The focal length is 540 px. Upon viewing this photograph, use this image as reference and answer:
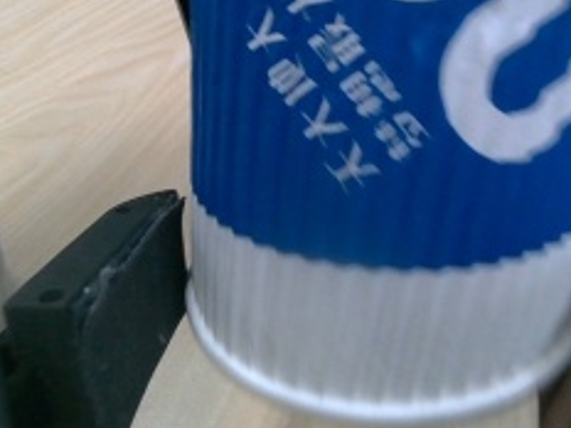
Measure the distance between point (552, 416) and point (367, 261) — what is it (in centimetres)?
23.1

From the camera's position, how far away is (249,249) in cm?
7.5

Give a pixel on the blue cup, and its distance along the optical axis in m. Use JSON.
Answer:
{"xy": [397, 136], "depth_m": 0.061}

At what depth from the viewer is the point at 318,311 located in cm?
7.3

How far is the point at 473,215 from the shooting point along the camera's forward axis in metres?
0.064

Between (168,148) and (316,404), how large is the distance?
209 millimetres

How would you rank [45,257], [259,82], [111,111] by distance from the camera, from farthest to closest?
[111,111] > [45,257] > [259,82]

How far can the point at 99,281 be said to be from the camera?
0.072 metres

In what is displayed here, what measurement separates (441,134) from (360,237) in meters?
0.016

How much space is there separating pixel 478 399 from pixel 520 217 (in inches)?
1.13

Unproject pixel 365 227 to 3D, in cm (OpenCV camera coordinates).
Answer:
(1.0, 0.2, 6.7)

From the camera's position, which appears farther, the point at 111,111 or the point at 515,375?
the point at 111,111

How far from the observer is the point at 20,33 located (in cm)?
32.1

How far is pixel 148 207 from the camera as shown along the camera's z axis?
0.090 meters

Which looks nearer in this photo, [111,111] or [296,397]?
[296,397]

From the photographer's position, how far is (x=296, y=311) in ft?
0.246

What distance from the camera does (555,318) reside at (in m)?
0.076

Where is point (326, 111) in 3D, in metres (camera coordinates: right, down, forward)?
(0.005, -0.012, 0.063)
